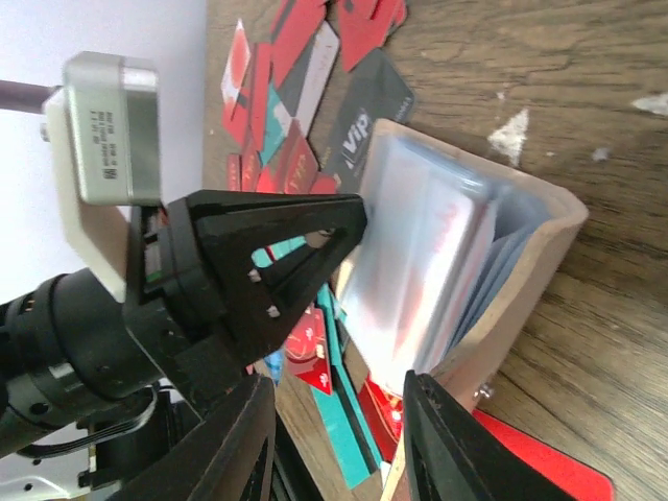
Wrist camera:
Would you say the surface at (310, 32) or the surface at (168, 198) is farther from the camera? It would be the surface at (168, 198).
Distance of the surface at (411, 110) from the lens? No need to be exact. The camera is 0.18 m from the surface at (411, 110).
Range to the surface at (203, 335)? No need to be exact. I'd say 0.14 m.
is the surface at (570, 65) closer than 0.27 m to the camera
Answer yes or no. Yes
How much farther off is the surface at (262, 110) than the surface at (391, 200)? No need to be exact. Around 0.17 m deeper.
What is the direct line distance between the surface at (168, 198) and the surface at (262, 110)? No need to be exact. Close to 0.35 m.
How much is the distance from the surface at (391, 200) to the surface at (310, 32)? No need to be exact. About 0.15 m.
